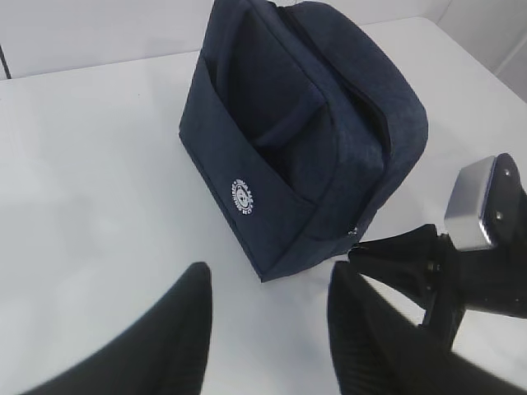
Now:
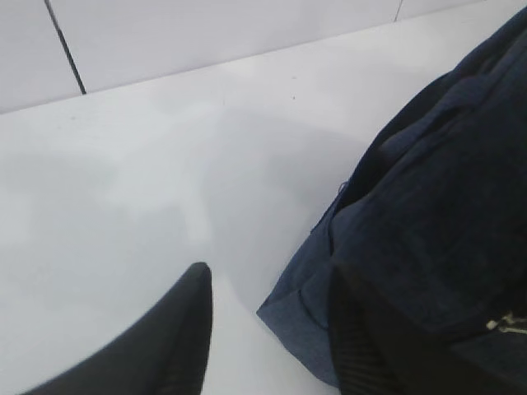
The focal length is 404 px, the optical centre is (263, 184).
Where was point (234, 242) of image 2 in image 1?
[145, 200]
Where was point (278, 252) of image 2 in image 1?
[180, 207]
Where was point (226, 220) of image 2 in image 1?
[138, 184]
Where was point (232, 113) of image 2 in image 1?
[145, 98]
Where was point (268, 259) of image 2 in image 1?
[172, 213]
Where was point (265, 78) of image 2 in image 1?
[174, 72]
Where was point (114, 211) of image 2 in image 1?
[42, 173]
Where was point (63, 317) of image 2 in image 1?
[1, 254]
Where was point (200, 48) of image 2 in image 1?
[118, 42]
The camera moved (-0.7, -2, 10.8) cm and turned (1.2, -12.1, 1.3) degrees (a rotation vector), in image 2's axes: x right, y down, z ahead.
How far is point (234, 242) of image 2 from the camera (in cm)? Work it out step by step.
In image 1: (145, 200)
Lens distortion: small
Without the rotation = (145, 200) rotated by (-1.2, 12.1, -1.3) degrees = (234, 209)
Shift in y = 209 − 242 = -33 px
Pixels from centre = 209 − 184 = 25 px
Depth = (focal length × move down − pixels from centre × move ahead) / shift = (404 × (-2) − 25 × 10.8) / (-33) = (-808 − 270) / (-33) = -1078 / (-33) = 32.7 cm
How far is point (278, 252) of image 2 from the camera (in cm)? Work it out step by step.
In image 1: (180, 207)
Lens distortion: small
Without the rotation = (180, 207) rotated by (-1.2, 12.1, -1.3) degrees = (267, 216)
Shift in y = 216 − 252 = -36 px
Pixels from centre = 216 − 184 = 32 px
Depth = (focal length × move down − pixels from centre × move ahead) / shift = (404 × (-2) − 32 × 10.8) / (-36) = (-808 − 345.6) / (-36) = -1153.6 / (-36) = 32.0 cm
